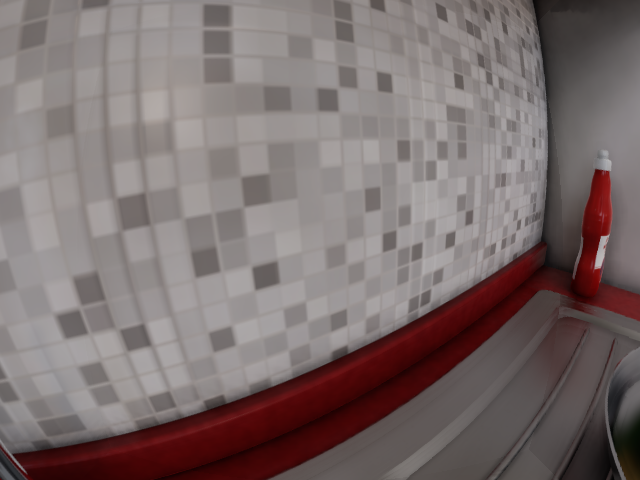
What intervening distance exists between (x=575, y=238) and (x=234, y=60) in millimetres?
587

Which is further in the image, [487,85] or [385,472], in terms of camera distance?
[487,85]

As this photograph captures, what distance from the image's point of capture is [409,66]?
0.221 meters

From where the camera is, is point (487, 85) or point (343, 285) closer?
point (343, 285)

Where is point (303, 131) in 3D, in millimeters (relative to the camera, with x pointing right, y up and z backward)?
(-10, 68, -186)

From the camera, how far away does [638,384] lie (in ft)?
0.512

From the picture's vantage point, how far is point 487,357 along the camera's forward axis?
0.905ft

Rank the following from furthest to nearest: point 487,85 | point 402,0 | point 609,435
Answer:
point 487,85
point 402,0
point 609,435

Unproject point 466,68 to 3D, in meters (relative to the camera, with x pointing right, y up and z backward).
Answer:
(0.153, 0.179, -0.264)

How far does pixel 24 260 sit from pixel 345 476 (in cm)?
24.0

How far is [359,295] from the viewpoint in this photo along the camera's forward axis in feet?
0.794

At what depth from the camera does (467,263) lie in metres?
0.328

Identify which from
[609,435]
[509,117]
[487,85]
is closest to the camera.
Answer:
[609,435]

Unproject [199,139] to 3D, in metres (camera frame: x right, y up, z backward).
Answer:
(-0.065, 0.055, -0.153)

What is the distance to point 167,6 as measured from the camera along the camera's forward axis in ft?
0.398

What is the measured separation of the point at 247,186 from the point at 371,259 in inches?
4.55

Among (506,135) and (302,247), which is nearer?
(302,247)

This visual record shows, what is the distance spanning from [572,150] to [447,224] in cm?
36.1

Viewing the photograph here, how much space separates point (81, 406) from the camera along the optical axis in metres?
0.137

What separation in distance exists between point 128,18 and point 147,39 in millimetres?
18

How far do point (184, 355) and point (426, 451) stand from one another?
187 mm

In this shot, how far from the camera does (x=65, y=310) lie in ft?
0.419

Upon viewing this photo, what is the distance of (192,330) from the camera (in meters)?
0.173
